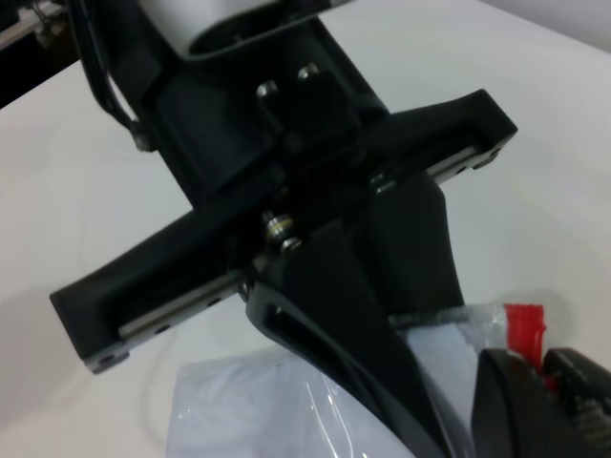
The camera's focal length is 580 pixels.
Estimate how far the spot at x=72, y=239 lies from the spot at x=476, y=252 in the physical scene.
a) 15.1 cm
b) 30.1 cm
b

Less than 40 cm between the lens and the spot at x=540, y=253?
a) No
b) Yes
b

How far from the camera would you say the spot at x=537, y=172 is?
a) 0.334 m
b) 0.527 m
a

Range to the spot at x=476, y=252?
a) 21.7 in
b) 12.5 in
b

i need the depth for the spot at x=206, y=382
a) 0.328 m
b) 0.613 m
a

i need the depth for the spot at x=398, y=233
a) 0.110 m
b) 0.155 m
b

